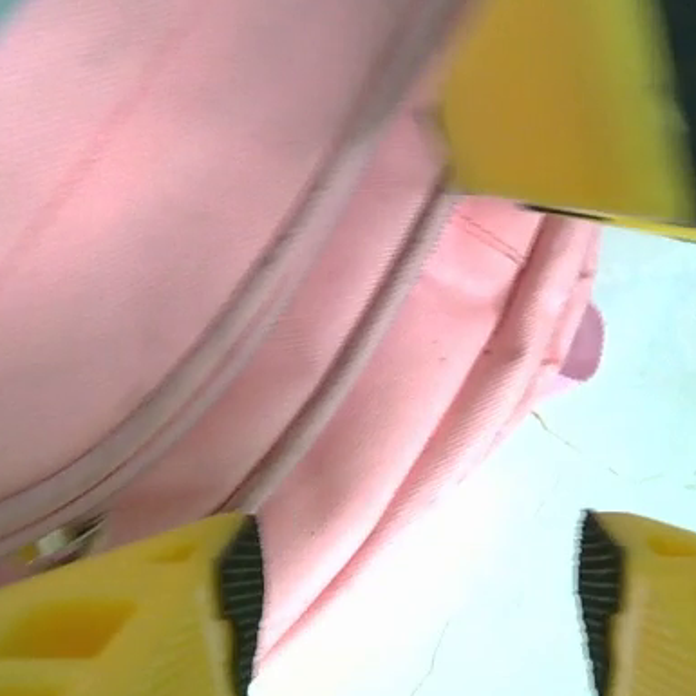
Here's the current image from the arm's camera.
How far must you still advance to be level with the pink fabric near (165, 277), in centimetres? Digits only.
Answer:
3.3
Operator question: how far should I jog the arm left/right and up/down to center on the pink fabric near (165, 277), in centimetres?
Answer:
left 4.1 and up 2.3
